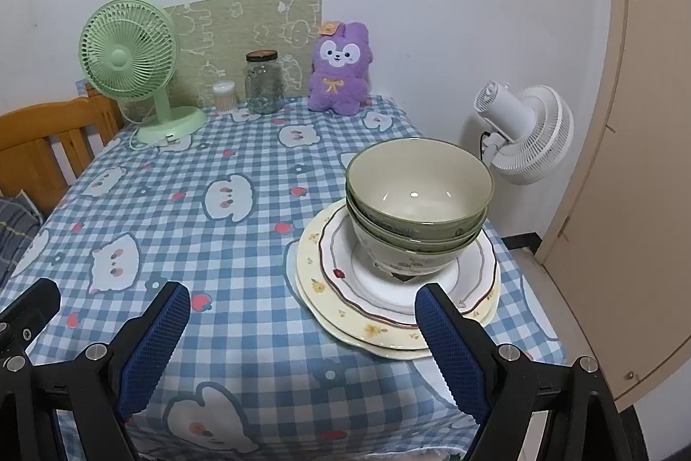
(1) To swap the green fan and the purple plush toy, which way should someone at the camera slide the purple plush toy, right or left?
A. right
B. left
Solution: B. left
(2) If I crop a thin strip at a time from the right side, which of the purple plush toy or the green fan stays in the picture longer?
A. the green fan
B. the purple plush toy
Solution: A. the green fan
